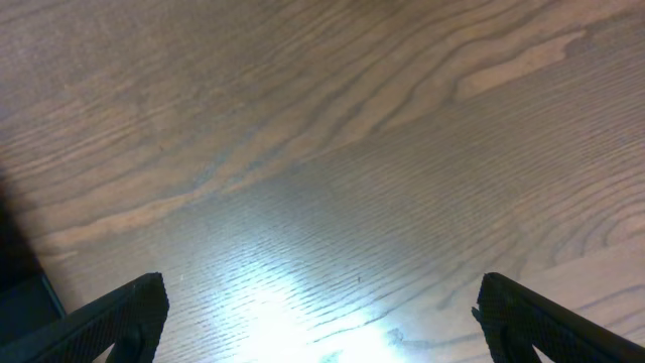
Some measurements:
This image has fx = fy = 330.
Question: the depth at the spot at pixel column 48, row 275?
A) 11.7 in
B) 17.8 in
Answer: A

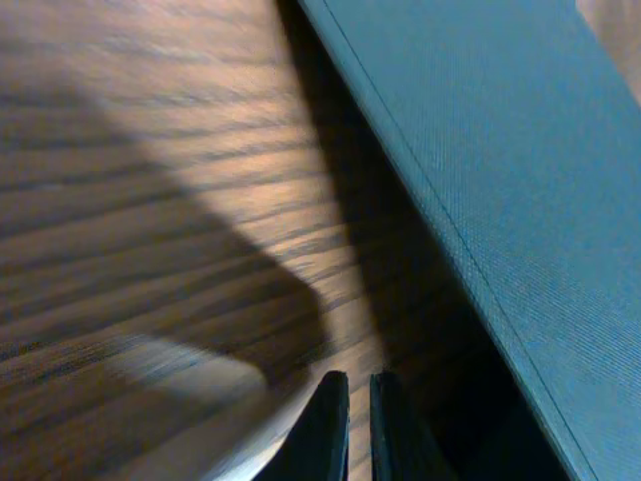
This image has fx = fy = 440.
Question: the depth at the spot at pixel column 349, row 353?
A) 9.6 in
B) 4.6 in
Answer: B

